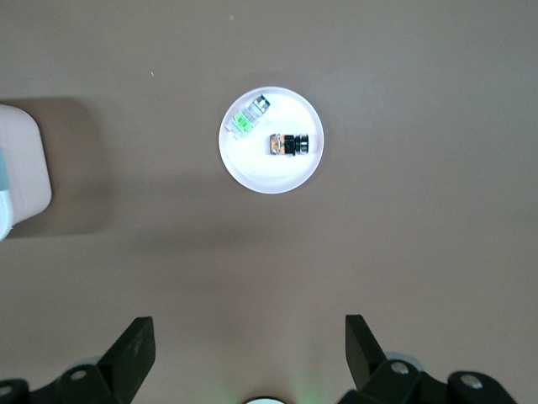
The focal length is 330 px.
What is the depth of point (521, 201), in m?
0.600
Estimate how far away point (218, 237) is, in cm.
62.6
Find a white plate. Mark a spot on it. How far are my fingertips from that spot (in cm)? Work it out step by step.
Where the fingertips would meet: at (249, 321), depth ≈ 16.4 cm
White plate: at (266, 172), depth ≈ 59.6 cm
Forward = object depth − fingertip depth = 59.6 − 16.4 = 43.2 cm
Right of the fingertips ≈ 0.2 cm
Down from the fingertips ≈ -11.5 cm
Straight-line distance = √(forward² + right² + down²) = √(43.2² + 0.2² + (-11.5)²) = 44.7 cm
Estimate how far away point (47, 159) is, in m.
0.600
